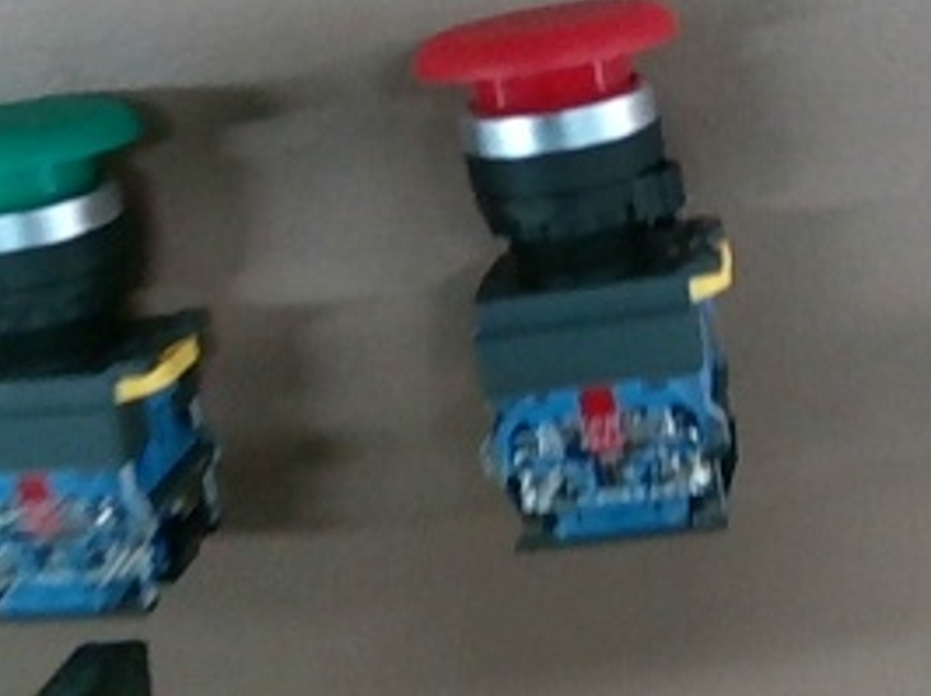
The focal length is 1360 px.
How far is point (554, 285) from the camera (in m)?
0.20
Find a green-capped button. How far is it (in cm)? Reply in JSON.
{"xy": [22, 155], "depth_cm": 19.7}
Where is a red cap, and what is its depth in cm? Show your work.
Pixel: (558, 57)
Endpoints: (423, 80), (668, 39)
Size in the image = sqrt((668 - 423)**2 + (80 - 39)**2) = 248 px
Physical size ~ 3.5 cm
Distance from the camera = focal length * physical size / size in the image = 1360 * 3.5 / 248 = 19.2 cm
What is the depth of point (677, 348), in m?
0.20
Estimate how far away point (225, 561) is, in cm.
23.8
